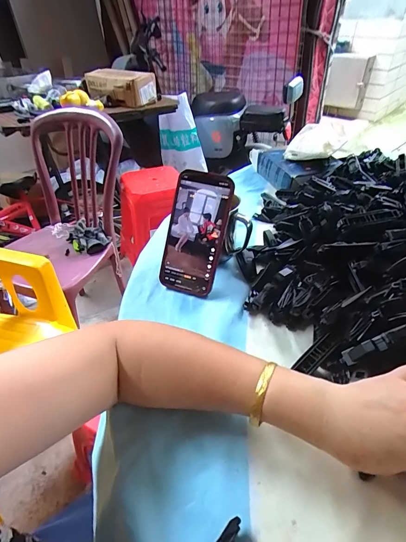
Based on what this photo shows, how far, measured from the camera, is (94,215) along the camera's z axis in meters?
2.038

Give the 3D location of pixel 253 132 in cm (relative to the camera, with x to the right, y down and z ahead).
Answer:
(36.1, -99.1, 232.3)

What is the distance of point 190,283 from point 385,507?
11.83 inches

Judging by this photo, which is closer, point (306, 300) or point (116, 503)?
point (116, 503)

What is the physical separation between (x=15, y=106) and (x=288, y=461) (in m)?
1.925

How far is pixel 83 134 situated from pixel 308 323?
1.259 m

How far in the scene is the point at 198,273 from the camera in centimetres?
43.9

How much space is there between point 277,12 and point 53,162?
1.914m

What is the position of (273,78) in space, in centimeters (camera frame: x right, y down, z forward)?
(51.7, -141.5, 238.2)

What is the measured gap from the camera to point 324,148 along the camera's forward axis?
646 mm

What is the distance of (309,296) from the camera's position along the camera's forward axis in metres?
0.386

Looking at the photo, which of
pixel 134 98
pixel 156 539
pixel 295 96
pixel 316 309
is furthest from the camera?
pixel 295 96

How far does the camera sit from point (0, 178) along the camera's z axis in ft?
7.946

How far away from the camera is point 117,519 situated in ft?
0.863

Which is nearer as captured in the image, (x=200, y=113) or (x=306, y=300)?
(x=306, y=300)

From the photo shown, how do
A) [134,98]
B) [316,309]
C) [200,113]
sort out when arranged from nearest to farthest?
[316,309]
[134,98]
[200,113]

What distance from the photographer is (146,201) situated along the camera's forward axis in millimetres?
1598

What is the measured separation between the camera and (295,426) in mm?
247

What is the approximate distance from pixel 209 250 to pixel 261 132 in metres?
2.166

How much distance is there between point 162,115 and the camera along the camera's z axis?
1.919 metres

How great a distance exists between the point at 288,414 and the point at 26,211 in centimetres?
197.1

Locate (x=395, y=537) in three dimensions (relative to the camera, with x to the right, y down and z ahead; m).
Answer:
(0.142, 0.197, 0.239)

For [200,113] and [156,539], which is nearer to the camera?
[156,539]
